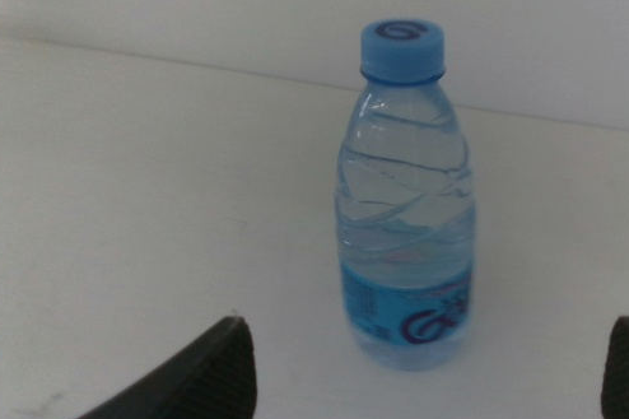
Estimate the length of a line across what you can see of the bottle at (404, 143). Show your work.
Physical span ~ 16.1 cm
Endpoints: (404, 21), (404, 368)
Apparent span = 368 - 21 = 347 px
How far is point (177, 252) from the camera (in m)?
0.356
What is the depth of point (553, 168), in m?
0.444
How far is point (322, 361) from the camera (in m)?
0.287
